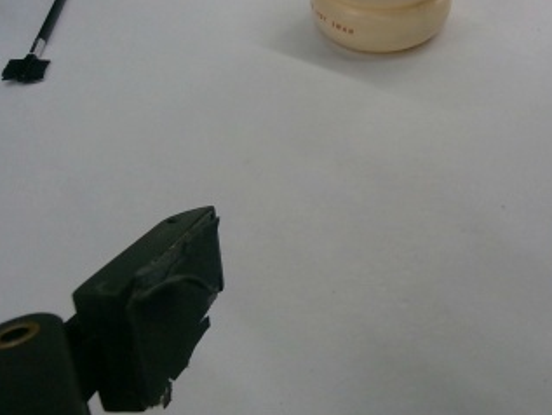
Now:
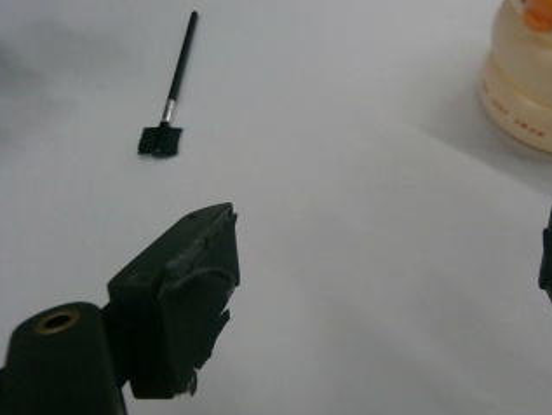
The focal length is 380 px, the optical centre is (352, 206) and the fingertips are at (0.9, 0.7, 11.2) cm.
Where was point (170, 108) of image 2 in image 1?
[38, 45]
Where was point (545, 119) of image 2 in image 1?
[365, 22]
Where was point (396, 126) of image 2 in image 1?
[244, 46]
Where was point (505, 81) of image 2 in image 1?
out of view
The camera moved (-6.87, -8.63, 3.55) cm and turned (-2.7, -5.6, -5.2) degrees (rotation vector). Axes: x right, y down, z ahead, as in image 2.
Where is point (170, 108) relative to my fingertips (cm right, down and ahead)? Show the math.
Match in image 1: (38, 45)
Lens distortion: small
Corrected for the turn = (38, 45) rotated by (2.7, 5.6, 5.2) degrees = (105, 11)
Parallax in y = 11 − 108 = -97 px
Pixels from centre = 11 − 206 = -195 px
Depth = (focal length × move down − pixels from centre × move ahead) / parallax = (380 × (-8.63) − (-195) × 3.55) / (-97) = (-3279.4 − (-692.25)) / (-97) = -2587.15 / (-97) = 26.7 cm
Right of the camera ≈ -12.9 cm
Down from the camera ≈ -7.0 cm
From the fingertips = (right, down, depth) − fingertips = (-12.9, -7.0, 26.7) − (0.9, 0.7, 11.2) = (-13.8, -7.7, 15.5) cm
If I closed now, would that point be between the fingertips? no
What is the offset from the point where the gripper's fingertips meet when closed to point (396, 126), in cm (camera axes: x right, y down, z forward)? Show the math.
Match in image 1: (244, 46)
Lens distortion: small
Corrected for the turn = (244, 46) rotated by (2.7, 5.6, 5.2) degrees = (297, 21)
Parallax in y = 21 − 126 = -105 px
Pixels from centre = 21 − 206 = -185 px
Depth = (focal length × move down − pixels from centre × move ahead) / parallax = (380 × (-8.63) − (-185) × 3.55) / (-105) = (-3279.4 − (-656.75)) / (-105) = -2622.65 / (-105) = 25.0 cm
Right of the camera = (x − centre x) × depth / focal length = (396 − 352) × 25.0 / 380 = 2.9 cm
Down from the camera = (y − centre y) × depth / focal length = (126 − 206) × 25.0 / 380 = -5.3 cm
From the fingertips = (right, down, depth) − fingertips = (2.9, -5.3, 25.0) − (0.9, 0.7, 11.2) = (2.0, -6.0, 13.8) cm
If I closed now, would that point be between the fingertips? no
